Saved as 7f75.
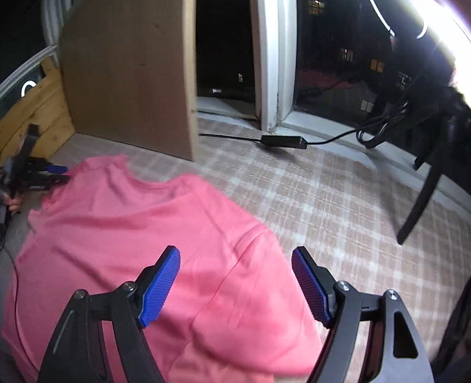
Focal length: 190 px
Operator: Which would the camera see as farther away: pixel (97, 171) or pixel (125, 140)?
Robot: Pixel (125, 140).
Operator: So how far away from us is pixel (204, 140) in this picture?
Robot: 307 mm.
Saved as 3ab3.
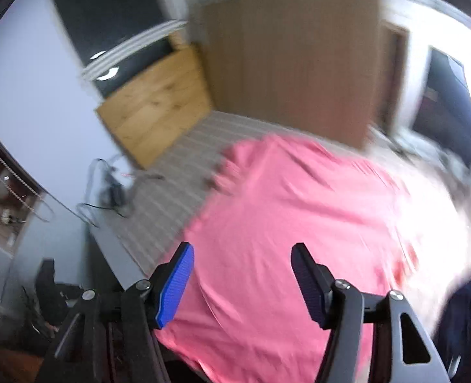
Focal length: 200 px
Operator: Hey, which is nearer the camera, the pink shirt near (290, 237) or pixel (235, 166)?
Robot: The pink shirt near (290, 237).
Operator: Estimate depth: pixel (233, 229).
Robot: 422 mm.
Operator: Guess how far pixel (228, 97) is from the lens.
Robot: 657 mm.
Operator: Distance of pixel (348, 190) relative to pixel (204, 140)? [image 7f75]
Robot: 239 mm.
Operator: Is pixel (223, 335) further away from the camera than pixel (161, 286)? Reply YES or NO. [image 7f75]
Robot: YES.
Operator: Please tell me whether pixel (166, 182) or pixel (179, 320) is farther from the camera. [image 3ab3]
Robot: Pixel (166, 182).
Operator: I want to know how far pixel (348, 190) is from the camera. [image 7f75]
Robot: 221 mm.
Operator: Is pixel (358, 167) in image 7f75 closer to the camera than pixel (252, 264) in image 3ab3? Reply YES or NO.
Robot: YES.
